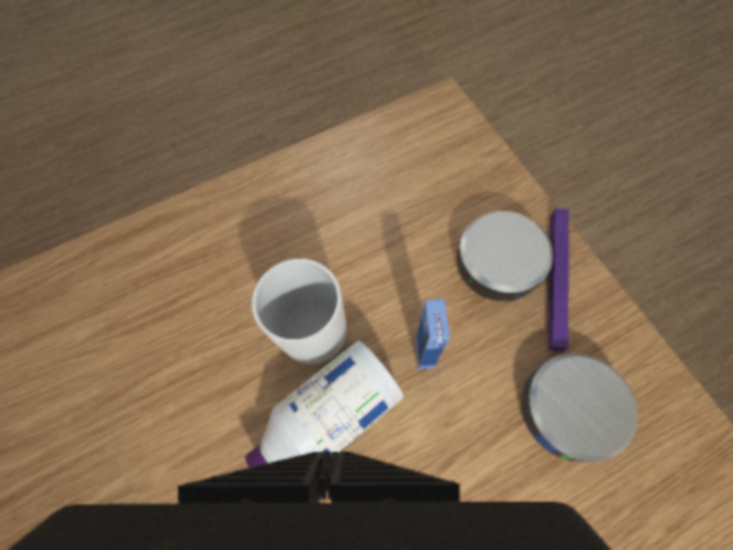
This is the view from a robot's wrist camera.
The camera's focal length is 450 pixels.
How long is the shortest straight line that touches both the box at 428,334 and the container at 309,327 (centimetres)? 6.3
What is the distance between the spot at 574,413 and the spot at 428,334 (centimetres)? 14.7
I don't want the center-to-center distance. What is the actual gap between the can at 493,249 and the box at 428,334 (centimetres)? 6.2
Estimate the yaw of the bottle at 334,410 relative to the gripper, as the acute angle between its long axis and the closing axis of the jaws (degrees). 39
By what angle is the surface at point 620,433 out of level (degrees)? 1
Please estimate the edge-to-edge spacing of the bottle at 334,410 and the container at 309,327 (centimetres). 0.9
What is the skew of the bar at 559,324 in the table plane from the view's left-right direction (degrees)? 80
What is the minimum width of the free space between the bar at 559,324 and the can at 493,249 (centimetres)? 0.7
